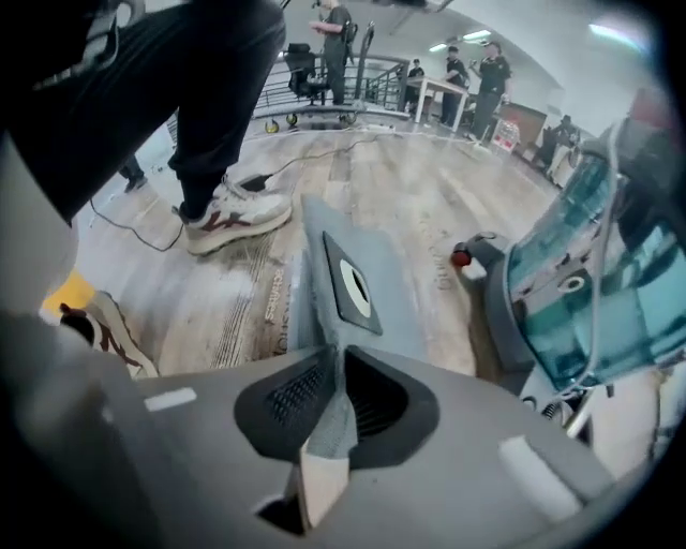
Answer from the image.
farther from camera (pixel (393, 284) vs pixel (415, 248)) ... Pixel (415, 248).
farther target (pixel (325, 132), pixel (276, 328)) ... Pixel (325, 132).
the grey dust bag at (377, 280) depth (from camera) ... 27.5 cm.
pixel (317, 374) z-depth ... 8.2 cm.
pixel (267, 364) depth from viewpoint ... 7.4 cm.
